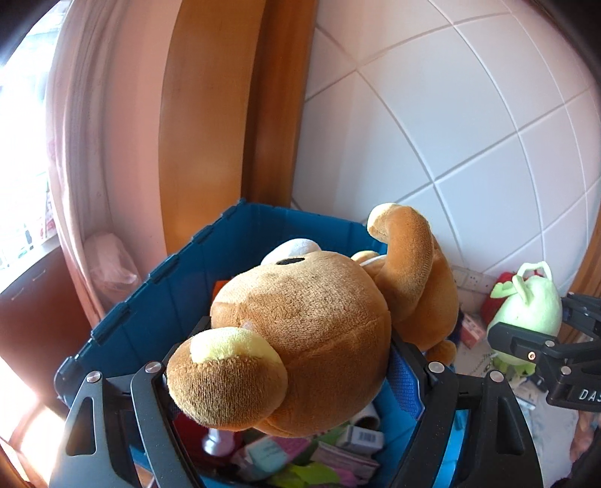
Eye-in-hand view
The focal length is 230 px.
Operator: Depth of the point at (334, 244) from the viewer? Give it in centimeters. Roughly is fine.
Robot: 58 cm
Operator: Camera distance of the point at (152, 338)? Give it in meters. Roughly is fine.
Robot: 0.25 m
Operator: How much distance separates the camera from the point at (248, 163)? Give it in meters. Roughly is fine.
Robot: 0.57 m
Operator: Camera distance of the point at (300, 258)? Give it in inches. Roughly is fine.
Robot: 4 in
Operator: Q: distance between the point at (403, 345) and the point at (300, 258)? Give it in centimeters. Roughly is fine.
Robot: 6 cm
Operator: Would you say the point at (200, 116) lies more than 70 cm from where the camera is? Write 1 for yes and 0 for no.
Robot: 0
